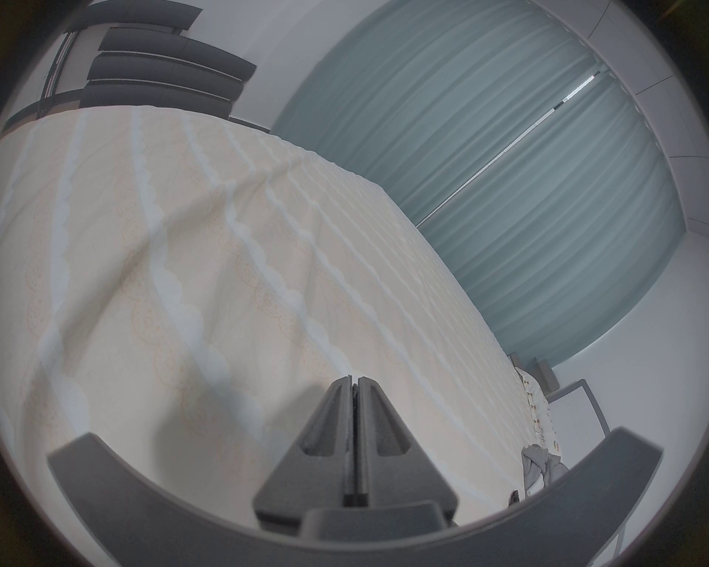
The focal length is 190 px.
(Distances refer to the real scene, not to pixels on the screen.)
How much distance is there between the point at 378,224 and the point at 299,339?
0.394 metres

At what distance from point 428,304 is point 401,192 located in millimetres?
1109

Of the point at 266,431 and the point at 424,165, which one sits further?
the point at 424,165

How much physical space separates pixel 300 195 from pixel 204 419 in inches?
11.11

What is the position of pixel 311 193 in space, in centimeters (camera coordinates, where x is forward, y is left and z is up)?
(29.6, 6.9, 14.8)

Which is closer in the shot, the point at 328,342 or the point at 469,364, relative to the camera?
the point at 328,342

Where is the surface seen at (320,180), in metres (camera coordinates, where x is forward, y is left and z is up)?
(0.372, 0.068, 0.217)

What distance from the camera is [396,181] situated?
1.229m

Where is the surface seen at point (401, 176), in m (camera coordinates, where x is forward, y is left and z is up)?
(1.207, -0.335, 0.747)

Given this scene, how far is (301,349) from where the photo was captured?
0.427 ft

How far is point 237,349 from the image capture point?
0.325 ft

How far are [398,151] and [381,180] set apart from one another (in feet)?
0.805

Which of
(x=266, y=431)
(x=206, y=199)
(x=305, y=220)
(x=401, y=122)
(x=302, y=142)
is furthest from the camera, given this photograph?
(x=302, y=142)

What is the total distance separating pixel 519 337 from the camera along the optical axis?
1.211m

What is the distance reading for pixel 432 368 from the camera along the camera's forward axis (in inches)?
9.43

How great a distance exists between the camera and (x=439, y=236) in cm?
121.6

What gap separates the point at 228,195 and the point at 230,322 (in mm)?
134

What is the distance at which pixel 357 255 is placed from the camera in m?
0.278

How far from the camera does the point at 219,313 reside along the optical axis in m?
0.102

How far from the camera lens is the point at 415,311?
0.309 metres

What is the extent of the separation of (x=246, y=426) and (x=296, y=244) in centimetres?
16.6

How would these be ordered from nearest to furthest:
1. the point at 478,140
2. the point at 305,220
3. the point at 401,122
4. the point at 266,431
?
the point at 266,431 < the point at 305,220 < the point at 478,140 < the point at 401,122

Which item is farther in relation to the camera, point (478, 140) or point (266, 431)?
point (478, 140)
